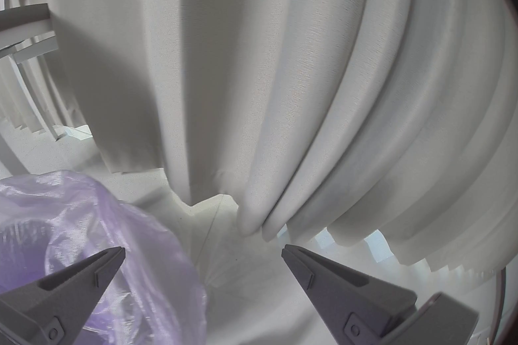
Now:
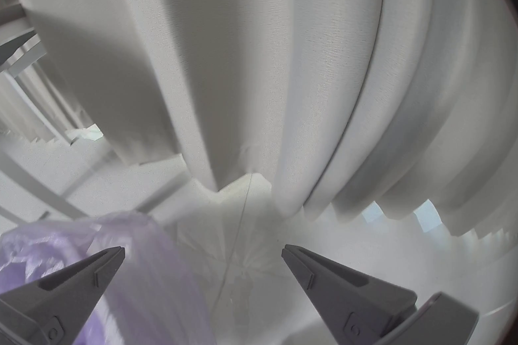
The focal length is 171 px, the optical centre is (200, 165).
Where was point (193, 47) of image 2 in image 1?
[192, 92]
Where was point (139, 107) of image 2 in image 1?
[133, 122]
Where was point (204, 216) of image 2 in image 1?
[176, 228]
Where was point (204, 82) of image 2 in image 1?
[195, 118]
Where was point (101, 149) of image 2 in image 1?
[86, 152]
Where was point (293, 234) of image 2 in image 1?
[250, 254]
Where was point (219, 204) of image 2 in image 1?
[191, 218]
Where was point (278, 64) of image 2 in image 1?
[255, 114]
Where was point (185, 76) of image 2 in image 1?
[181, 112]
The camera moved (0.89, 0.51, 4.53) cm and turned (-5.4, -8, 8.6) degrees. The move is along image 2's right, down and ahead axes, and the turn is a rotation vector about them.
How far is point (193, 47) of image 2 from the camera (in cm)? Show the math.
Same point in image 1: (192, 92)
Lens distortion: too large to triangulate
Estimated depth ≈ 13.9 cm
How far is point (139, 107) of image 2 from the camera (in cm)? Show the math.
Same point in image 1: (133, 122)
Lens distortion: small
Without the rotation = (133, 122) rotated by (5.4, 8, -8.6) degrees = (151, 116)
Shift in x = 151 - 139 = 12 px
Pixels from centre = 151 - 200 = -49 px
Depth = (focal length · move right - pixels from centre · move ahead) / shift = (171 · 0.89 - (-49) · 4.53) / 12 = (152.19 - (-221.97)) / 12 = 374.16 / 12 = 31.2 cm
